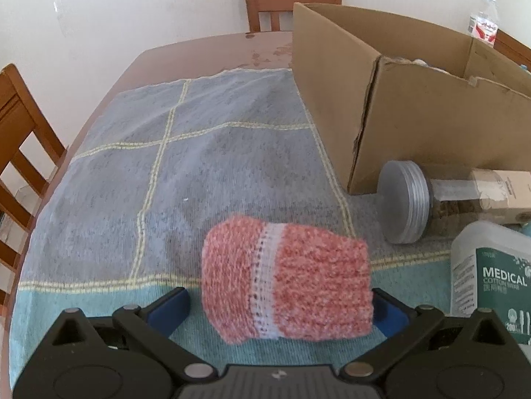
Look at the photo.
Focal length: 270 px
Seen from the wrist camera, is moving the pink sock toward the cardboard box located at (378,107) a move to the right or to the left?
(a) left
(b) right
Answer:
(b)
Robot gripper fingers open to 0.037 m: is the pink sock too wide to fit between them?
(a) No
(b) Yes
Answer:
(b)
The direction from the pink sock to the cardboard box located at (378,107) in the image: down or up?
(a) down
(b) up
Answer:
(b)
